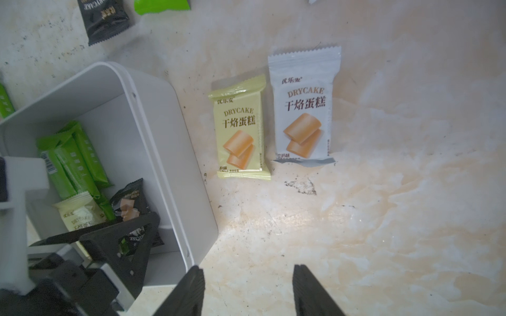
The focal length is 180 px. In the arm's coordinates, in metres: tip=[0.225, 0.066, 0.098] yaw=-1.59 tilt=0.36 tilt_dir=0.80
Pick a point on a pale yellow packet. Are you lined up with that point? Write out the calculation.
Pale yellow packet: at (240, 128)
Going straight down, the gripper lands at: (274, 198)
Offset right in the picture ≈ -0.031 m
Offset up in the picture ≈ 0.065 m
Picture right, in the arm's axes = (cos(yaw), sin(yaw)) = (cos(-1.59), sin(-1.59)) = (-0.019, -1.000)
Picture up, in the arm's axes = (-sin(yaw), cos(yaw)) = (1.000, -0.019)
Move = offset right · picture right + offset up · picture up = -0.031 · (-0.019, -1.000) + 0.065 · (1.000, -0.019) = (0.066, 0.030) m
Target = tip + move = (0.225, 0.066) + (0.066, 0.030) = (0.291, 0.096) m
Length of the move = √(0.066² + 0.030²) = 0.072 m
Lined up (within 0.02 m)? 0.072 ≥ 0.02, so no
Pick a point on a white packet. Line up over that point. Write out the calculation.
White packet: at (303, 107)
Going straight down, the gripper lands at: (274, 198)
Offset right in the picture ≈ 0.022 m
Offset up in the picture ≈ 0.081 m
Picture right, in the arm's axes = (cos(yaw), sin(yaw)) = (cos(-1.59), sin(-1.59)) = (-0.019, -1.000)
Picture up, in the arm's axes = (-sin(yaw), cos(yaw)) = (1.000, -0.019)
Move = offset right · picture right + offset up · picture up = 0.022 · (-0.019, -1.000) + 0.081 · (1.000, -0.019) = (0.081, -0.024) m
Target = tip + move = (0.225, 0.066) + (0.081, -0.024) = (0.306, 0.042) m
Length of the move = √(0.081² + (-0.024)²) = 0.084 m
Lined up before moving (within 0.02 m)? 0.084 ≥ 0.02, so no
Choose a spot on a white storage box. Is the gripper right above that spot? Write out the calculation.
White storage box: at (153, 137)
Going straight down, the gripper lands at: (274, 198)
Offset right in the picture ≈ -0.092 m
Offset up in the picture ≈ 0.058 m
Picture right, in the arm's axes = (cos(yaw), sin(yaw)) = (cos(-1.59), sin(-1.59)) = (-0.019, -1.000)
Picture up, in the arm's axes = (-sin(yaw), cos(yaw)) = (1.000, -0.019)
Move = offset right · picture right + offset up · picture up = -0.092 · (-0.019, -1.000) + 0.058 · (1.000, -0.019) = (0.060, 0.091) m
Target = tip + move = (0.225, 0.066) + (0.060, 0.091) = (0.285, 0.157) m
Length of the move = √(0.060² + 0.091²) = 0.109 m
Lined up (within 0.02 m)? 0.109 ≥ 0.02, so no
